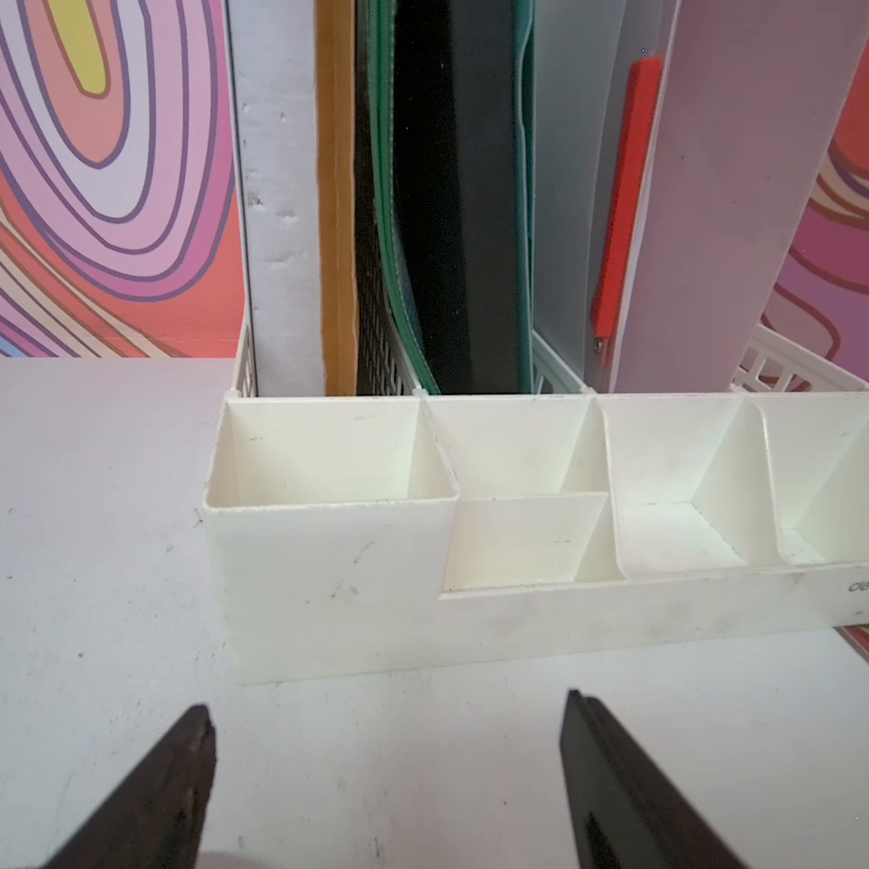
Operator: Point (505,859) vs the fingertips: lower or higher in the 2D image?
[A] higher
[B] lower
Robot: [B] lower
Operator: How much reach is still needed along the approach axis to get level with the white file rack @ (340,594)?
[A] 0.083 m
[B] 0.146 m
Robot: [A] 0.083 m
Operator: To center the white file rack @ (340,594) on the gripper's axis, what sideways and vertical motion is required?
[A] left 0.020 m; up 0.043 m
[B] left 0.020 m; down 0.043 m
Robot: [B] left 0.020 m; down 0.043 m
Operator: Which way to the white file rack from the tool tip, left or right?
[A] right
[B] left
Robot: [B] left
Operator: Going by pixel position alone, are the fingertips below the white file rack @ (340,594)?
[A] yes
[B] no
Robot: [A] yes
